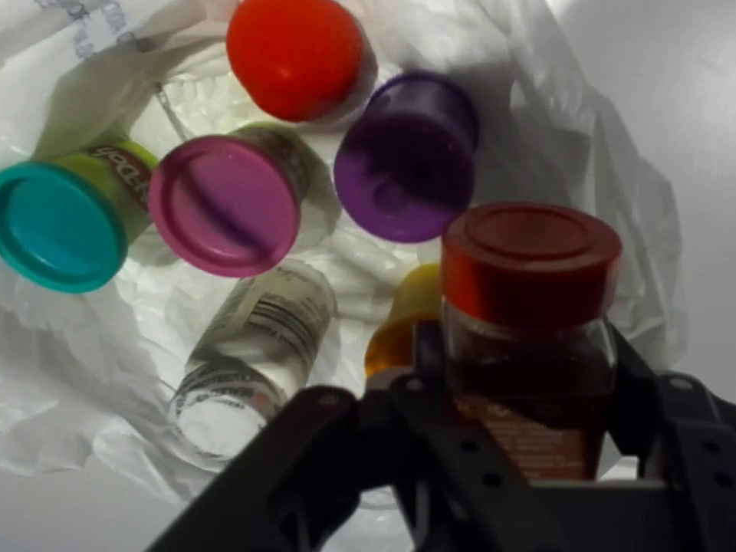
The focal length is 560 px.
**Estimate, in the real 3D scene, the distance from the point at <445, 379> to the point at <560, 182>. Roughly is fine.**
0.12 m

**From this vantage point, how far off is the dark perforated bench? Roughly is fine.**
Can't see any dark perforated bench

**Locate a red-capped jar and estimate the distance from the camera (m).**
<529, 284>, 0.12 m

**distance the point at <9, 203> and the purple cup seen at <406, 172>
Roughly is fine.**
0.14 m

